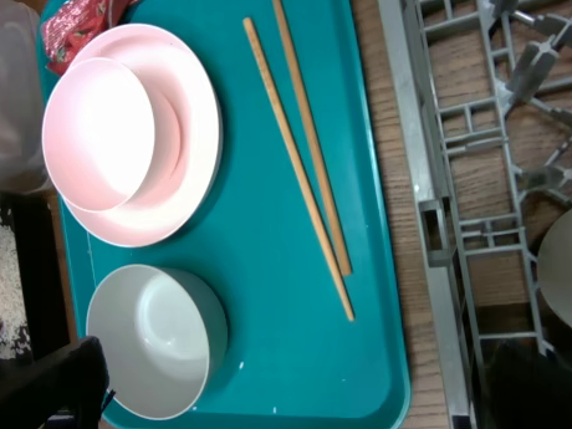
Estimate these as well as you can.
Pulling the white bowl seen at <157, 323> toward the side edge of the photo it's closest to: right or left?
Answer: left
Which way should the white bowl seen at <157, 323> slide to reach the nearer side edge of the photo, left or right?
Answer: left
